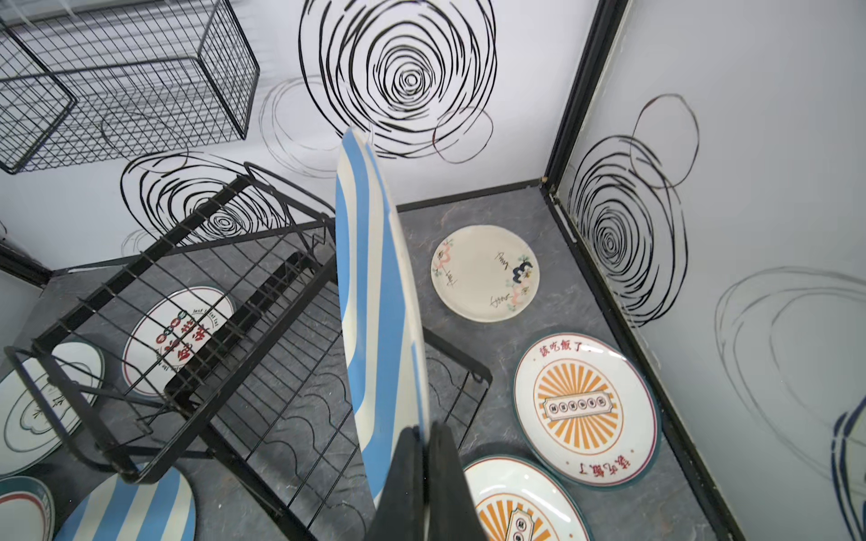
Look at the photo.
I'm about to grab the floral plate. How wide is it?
0.198 metres
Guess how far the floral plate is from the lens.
0.570 metres
